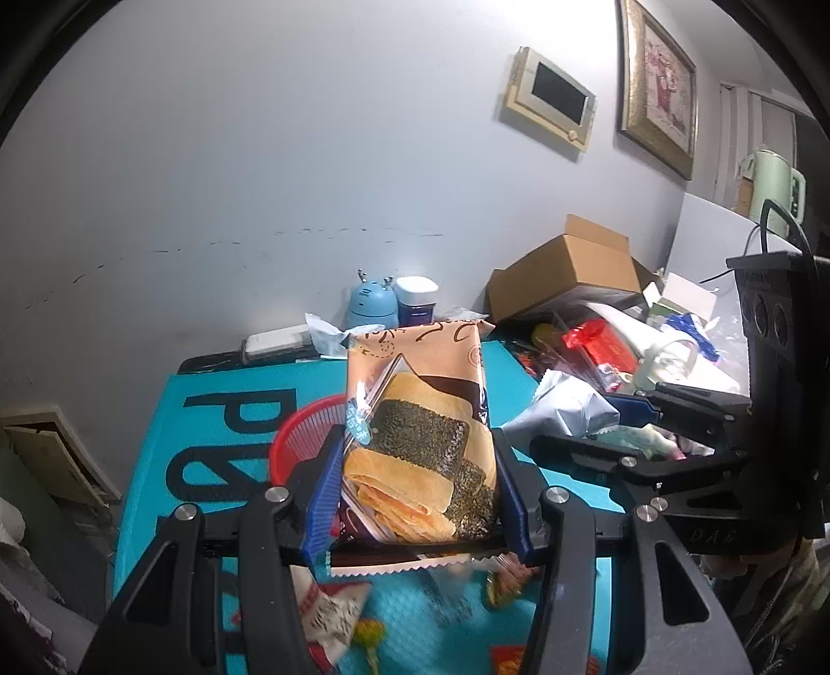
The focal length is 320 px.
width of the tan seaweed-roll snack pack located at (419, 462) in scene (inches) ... 1.9
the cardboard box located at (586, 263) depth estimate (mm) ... 455
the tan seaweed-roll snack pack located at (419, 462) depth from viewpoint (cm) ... 10.1
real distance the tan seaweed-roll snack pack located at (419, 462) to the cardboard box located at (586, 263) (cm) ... 48.7
